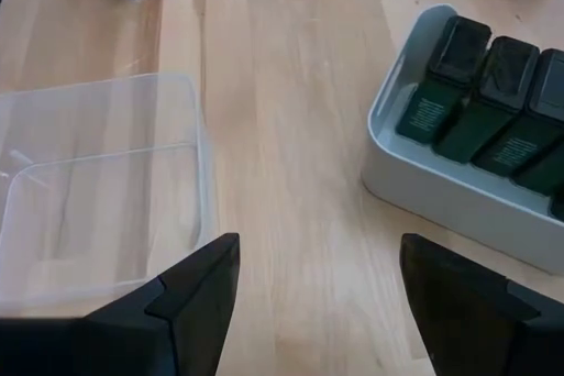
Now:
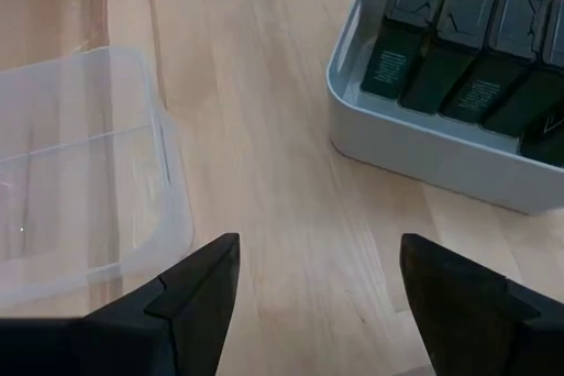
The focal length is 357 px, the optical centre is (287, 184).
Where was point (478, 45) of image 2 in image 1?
[519, 105]
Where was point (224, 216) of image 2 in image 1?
[251, 241]
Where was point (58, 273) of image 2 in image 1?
[86, 279]
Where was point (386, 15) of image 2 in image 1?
[429, 67]
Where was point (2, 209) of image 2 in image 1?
[42, 211]
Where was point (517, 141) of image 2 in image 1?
[548, 200]
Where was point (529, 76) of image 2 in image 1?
out of view
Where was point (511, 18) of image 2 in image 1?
[553, 82]
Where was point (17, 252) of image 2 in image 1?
[50, 254]
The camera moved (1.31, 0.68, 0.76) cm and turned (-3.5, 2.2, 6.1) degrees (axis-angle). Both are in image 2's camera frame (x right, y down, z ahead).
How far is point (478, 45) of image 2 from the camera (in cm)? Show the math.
Match in image 1: (519, 105)
Lens distortion: small
Corrected for the turn = (519, 105) rotated by (3.5, -2.2, -6.1) degrees = (493, 60)
Parallax in x = 493 - 478 = 15 px
Pixels from centre = 493 - 287 = 206 px
Depth = (focal length × move right - pixels from centre × move ahead) / parallax = (357 × 1.31 - 206 × 0.76) / 15 = (467.67 - 156.56) / 15 = 311.11 / 15 = 20.7 cm
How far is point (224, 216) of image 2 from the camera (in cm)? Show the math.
Match in image 1: (251, 241)
Lens distortion: small
Corrected for the turn = (251, 241) rotated by (3.5, -2.2, -6.1) degrees = (243, 223)
Parallax in x = 243 - 224 = 19 px
Pixels from centre = 243 - 287 = -44 px
Depth = (focal length × move right - pixels from centre × move ahead) / parallax = (357 × 1.31 - (-44) × 0.76) / 19 = (467.67 - (-33.44)) / 19 = 501.11 / 19 = 26.4 cm
